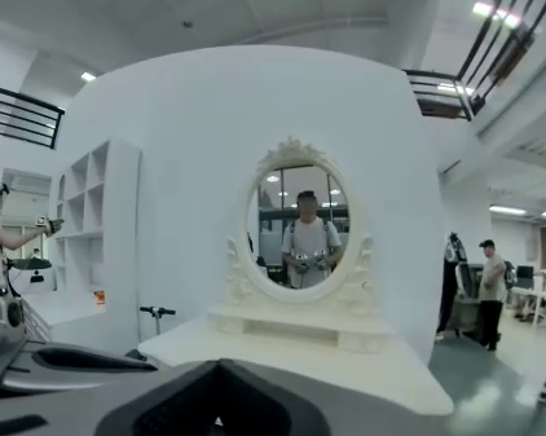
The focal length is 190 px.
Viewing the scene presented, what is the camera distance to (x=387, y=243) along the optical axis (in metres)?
0.76

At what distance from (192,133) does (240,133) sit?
0.32m

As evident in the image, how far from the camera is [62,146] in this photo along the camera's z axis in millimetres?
1686

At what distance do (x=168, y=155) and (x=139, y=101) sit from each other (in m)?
0.77

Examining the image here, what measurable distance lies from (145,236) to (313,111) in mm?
1156

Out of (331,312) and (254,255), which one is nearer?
(331,312)

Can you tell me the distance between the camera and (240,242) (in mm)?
875

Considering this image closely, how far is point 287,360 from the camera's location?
52.1cm

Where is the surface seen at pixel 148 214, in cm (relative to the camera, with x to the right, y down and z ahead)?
(-76.8, -5.3, 106.7)

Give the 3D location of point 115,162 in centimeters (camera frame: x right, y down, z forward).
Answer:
(-96.2, -41.0, 99.8)

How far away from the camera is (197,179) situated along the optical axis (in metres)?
1.01

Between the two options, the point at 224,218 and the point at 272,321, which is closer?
the point at 272,321

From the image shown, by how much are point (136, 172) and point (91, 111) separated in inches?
58.11

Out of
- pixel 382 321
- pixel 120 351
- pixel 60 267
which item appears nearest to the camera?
pixel 382 321

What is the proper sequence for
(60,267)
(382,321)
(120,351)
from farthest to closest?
(60,267) > (120,351) > (382,321)

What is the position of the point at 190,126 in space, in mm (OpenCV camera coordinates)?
(-463, -575, 1094)

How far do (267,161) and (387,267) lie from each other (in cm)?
66.7

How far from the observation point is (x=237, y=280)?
2.748ft

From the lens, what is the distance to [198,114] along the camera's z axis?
1095mm

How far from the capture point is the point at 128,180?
107.7 centimetres

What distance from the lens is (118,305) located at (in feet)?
2.78

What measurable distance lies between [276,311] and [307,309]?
0.421 ft
